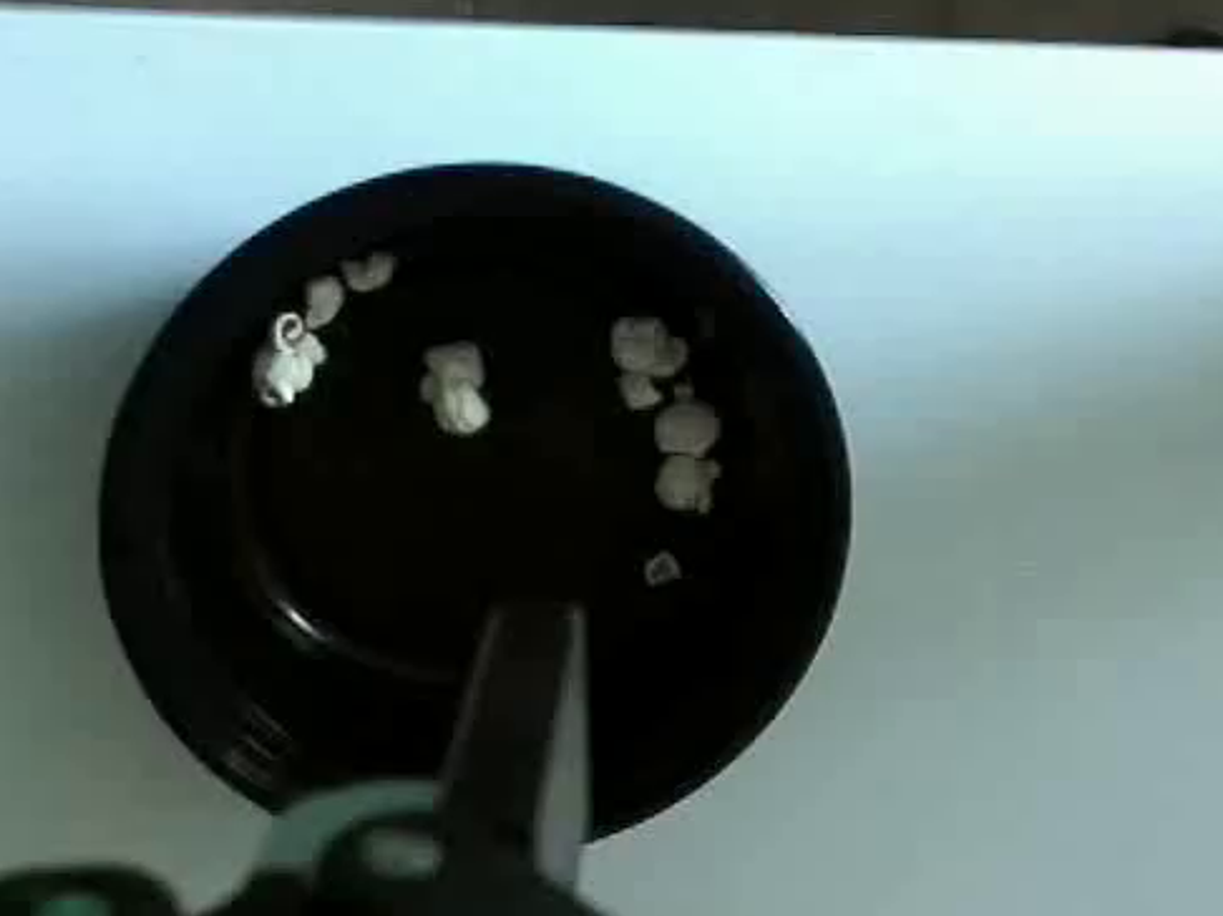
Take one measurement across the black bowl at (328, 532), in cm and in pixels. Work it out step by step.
Physical size ~ 17.6 cm
Edge pixels: (106, 467), (846, 519)
Size in pixels = sqrt((846 - 106)**2 + (519 - 467)**2) = 742 px
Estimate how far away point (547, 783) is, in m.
0.131
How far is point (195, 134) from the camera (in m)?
0.450
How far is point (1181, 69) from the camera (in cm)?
49.2
